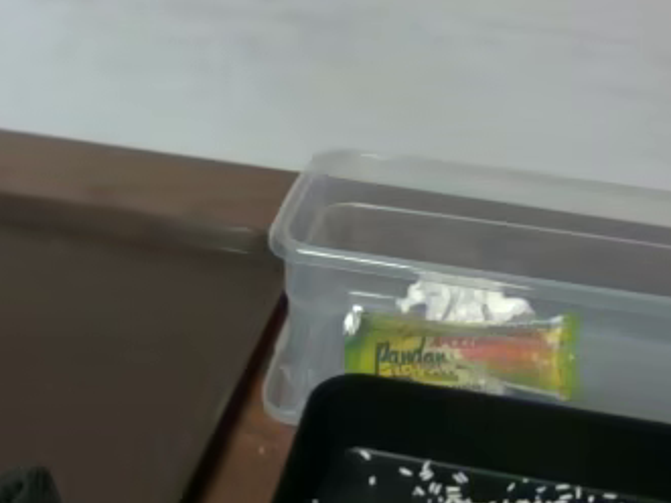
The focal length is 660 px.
Operator: What's the camera's distance to pixel 11,282? Tell me briefly.
Robot: About 43.1 centimeters from the camera.
Operator: i need the depth for pixel 177,252
Tell me briefly.
Robot: 47.9 centimeters from the camera.
Operator: How much distance separates the camera from pixel 489,501? Tell me briefly.
Robot: Close to 29.2 centimeters.
